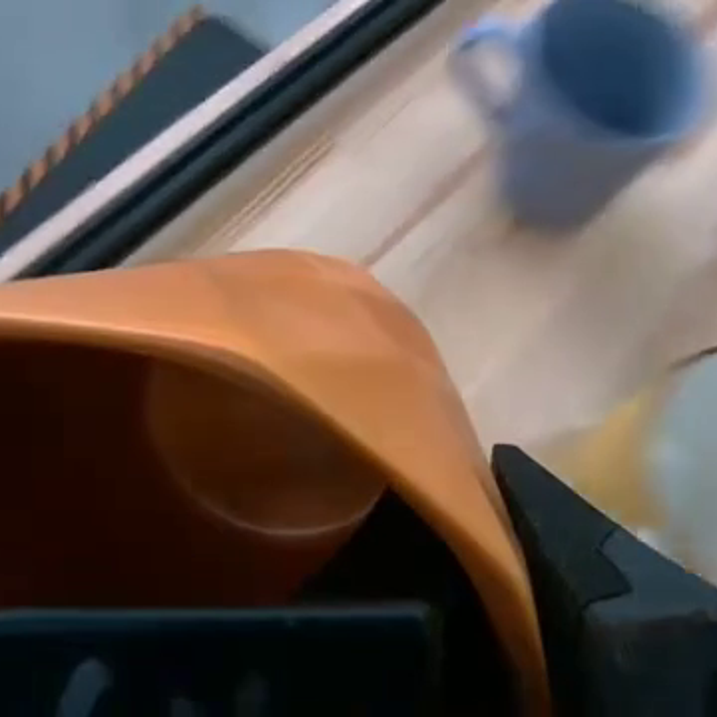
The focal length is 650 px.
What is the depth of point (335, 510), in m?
0.150
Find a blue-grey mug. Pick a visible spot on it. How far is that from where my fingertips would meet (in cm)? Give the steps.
Where the fingertips would meet: at (478, 477), depth ≈ 11.0 cm
Blue-grey mug: at (602, 102), depth ≈ 34.3 cm
Forward = object depth - fingertip depth = 34.3 - 11.0 = 23.3 cm
Right of the fingertips ≈ 8.8 cm
Down from the fingertips ≈ -15.9 cm
Straight-line distance = √(forward² + right² + down²) = √(23.3² + 8.8² + (-15.9)²) = 29.5 cm
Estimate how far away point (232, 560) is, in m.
0.147
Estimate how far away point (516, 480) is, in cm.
8.9
